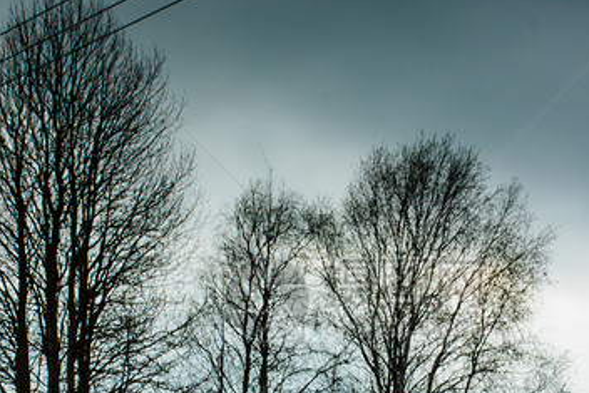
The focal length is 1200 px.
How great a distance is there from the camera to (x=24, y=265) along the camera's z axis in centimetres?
2286

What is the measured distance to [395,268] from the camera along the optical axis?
27410 mm

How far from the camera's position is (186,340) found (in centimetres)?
2348

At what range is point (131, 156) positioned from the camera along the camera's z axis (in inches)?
961

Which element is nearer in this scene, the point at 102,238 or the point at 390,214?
the point at 102,238

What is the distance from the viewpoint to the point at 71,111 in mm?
23947

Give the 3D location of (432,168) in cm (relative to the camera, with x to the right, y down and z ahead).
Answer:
(324, -66, 2821)

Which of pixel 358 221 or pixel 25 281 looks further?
pixel 358 221

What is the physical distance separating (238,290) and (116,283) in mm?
6868

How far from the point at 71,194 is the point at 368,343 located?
299 inches

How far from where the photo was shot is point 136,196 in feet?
79.4

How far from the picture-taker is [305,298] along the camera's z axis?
29.0 metres

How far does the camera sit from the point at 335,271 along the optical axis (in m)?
27.7

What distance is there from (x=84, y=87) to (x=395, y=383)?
917 cm

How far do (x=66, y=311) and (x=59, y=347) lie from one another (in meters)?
0.71

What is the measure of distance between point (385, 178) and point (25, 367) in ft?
33.0

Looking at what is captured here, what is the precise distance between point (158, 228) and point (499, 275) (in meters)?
7.98

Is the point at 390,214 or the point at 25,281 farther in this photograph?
the point at 390,214

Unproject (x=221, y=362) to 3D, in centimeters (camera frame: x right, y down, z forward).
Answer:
(-180, 409, 2962)

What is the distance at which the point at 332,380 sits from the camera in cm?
2700

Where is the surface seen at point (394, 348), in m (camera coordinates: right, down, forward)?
(2.22, 3.39, 26.57)
